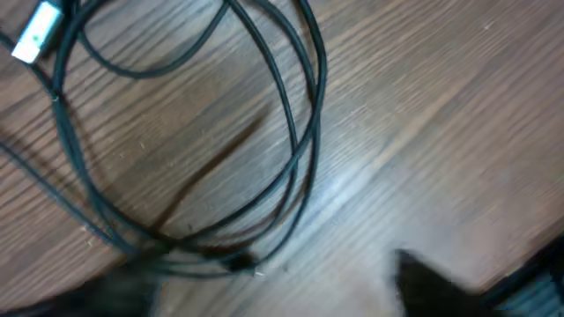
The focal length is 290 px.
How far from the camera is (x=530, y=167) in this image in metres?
0.236

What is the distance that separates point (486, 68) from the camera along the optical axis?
196 millimetres

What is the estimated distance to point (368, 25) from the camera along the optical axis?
6.69 inches

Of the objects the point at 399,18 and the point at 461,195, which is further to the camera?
the point at 461,195

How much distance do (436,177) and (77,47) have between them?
245 millimetres

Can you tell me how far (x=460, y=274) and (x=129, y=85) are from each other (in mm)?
306

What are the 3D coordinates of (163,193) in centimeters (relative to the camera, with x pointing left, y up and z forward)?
(7.4, -2.1, 17.7)

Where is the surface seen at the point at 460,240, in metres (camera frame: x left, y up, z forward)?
(-0.154, -0.071, 0.247)

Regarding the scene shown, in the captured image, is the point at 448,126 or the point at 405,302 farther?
the point at 448,126

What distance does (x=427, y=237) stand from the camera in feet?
0.779

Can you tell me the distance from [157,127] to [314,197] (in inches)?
4.37

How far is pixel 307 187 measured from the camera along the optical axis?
0.197 meters

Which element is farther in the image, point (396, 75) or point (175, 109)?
point (396, 75)

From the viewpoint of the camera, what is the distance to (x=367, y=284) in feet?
0.789

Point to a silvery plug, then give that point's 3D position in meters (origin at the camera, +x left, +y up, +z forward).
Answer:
(36, 35), at (0.113, 0.057, 0.130)

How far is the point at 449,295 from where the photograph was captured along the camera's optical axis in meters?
0.067

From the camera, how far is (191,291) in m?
0.206

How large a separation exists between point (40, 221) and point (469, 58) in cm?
28.9
